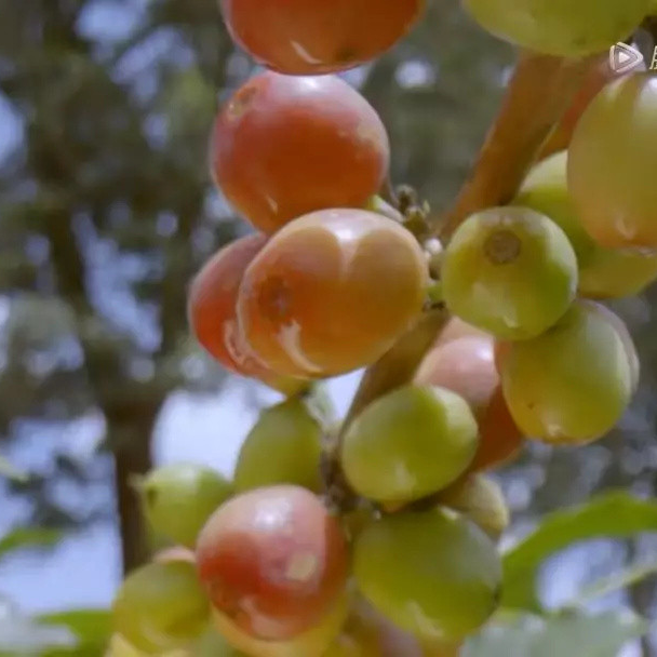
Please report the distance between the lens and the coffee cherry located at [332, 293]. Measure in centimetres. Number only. 13.2
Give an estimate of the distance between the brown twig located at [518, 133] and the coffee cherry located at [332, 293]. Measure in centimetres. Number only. 2.1
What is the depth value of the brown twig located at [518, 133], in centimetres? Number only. 13.8
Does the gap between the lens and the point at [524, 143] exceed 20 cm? no
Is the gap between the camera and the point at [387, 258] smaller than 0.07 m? no
